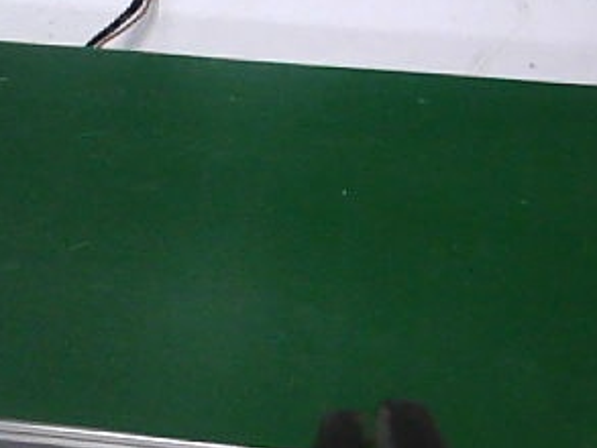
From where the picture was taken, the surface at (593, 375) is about 12 in away.
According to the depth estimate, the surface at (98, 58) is 16 in from the camera.
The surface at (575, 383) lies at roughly 12 in from the camera.
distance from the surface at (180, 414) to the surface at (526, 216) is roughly 5 in
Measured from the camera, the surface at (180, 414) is 13 in away.
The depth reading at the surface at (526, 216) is 14 in.
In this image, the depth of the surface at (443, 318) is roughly 13 in.
